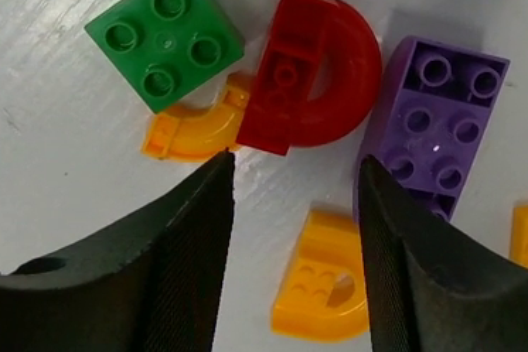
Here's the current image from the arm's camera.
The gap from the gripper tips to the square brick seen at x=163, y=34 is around 2 in.
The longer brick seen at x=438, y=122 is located 2 in from the end effector's fingertips.
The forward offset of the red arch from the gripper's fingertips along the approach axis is 1 in.
